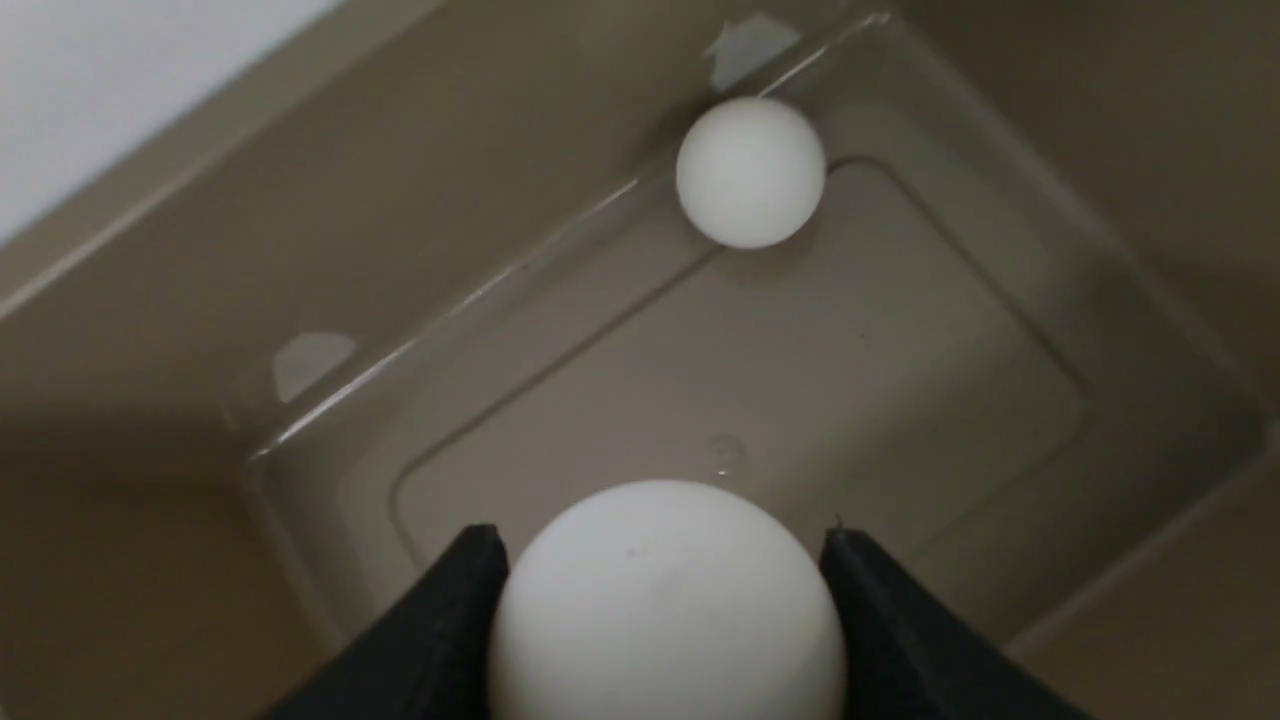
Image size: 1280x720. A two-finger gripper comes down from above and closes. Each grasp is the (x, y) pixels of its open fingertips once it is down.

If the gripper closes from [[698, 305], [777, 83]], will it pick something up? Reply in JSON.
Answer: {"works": true}

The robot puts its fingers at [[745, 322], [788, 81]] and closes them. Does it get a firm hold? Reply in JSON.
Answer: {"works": true}

